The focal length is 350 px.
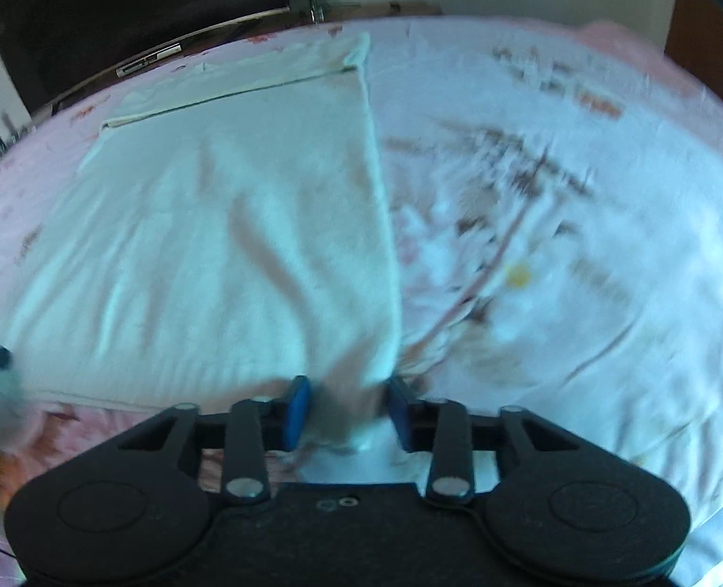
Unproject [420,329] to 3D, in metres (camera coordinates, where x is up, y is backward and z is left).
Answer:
(-0.018, -0.174, -0.029)

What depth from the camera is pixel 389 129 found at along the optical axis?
28.2cm

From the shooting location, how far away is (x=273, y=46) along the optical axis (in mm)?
490

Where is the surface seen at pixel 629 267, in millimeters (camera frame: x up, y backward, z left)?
(19, -186, -181)

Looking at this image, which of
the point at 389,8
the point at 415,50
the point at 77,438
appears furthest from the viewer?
the point at 389,8

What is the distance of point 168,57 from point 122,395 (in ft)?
4.156

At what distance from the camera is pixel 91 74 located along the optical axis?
0.817 metres

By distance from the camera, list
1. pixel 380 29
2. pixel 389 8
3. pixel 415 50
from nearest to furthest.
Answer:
pixel 415 50 < pixel 380 29 < pixel 389 8

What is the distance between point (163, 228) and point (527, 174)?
281mm

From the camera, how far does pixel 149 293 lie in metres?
0.196

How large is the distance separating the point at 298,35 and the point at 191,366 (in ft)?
2.038

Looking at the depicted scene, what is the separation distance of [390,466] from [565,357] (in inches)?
4.09

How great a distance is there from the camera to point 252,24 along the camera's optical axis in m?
0.872

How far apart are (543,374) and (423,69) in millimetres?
386

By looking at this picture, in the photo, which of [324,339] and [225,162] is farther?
[225,162]

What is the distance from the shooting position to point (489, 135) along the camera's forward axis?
0.897ft

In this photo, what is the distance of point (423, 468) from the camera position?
13.7 cm

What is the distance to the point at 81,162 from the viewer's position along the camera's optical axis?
343mm

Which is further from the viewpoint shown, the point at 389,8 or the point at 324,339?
the point at 389,8

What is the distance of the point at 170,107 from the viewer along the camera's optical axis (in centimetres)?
36.5

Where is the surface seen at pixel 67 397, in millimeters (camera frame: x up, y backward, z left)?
(-65, -158, 188)

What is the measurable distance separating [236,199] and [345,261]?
0.104m

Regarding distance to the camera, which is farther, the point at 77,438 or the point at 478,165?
the point at 478,165
